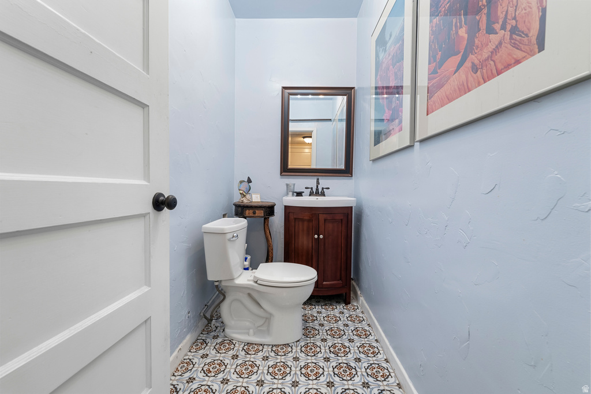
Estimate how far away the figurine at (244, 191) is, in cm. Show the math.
Opposite edges: (248, 176), (248, 202)
Physical span ≈ 22.9 cm
Span in the image = 202 - 176 = 26 px
Focal length ≈ 230 px
Distance from the camera = focal length × physical span / span in the image = 230 × 22.9 / 26 = 202.6 cm
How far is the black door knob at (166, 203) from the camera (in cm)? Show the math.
Opposite edges: (152, 202), (177, 202)
Physical span ≈ 9.4 cm
Span in the image = 177 - 152 = 25 px
Distance from the camera = focal length × physical span / span in the image = 230 × 9.4 / 25 = 86.5 cm
